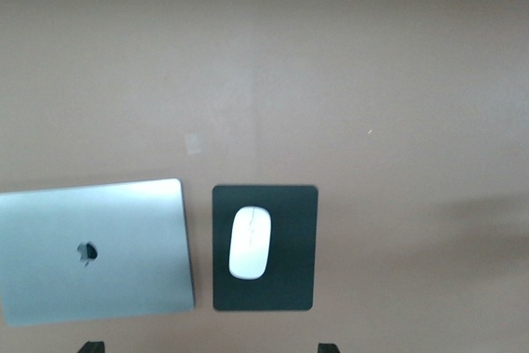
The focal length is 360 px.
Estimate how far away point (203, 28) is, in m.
0.51
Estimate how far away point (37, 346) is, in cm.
59.1
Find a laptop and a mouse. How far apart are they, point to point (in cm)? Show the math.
Laptop: at (95, 251), depth ≈ 55.3 cm
Mouse: at (251, 228), depth ≈ 56.1 cm
Gap across the image ≈ 24.4 cm
Depth gap = 56.1 - 55.3 = 0.8 cm
Total distance = sqrt(gap across the image^2 + depth gap^2) = sqrt(24.4^2 + 0.8^2) = 24.4 cm
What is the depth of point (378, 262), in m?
0.58
